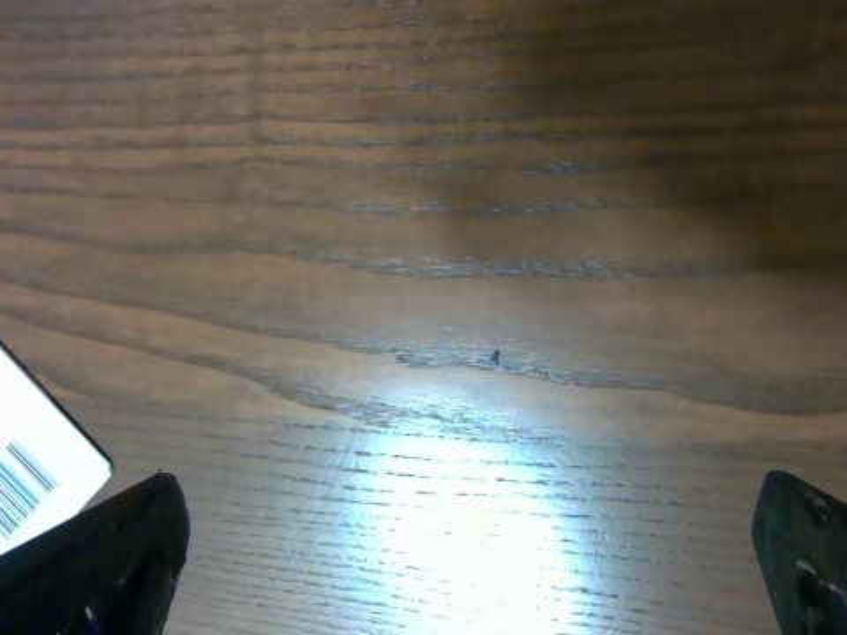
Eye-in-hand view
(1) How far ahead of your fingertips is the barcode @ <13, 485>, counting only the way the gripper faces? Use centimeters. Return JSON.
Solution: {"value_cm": 8.6}
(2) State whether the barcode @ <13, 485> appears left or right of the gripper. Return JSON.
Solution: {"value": "left"}
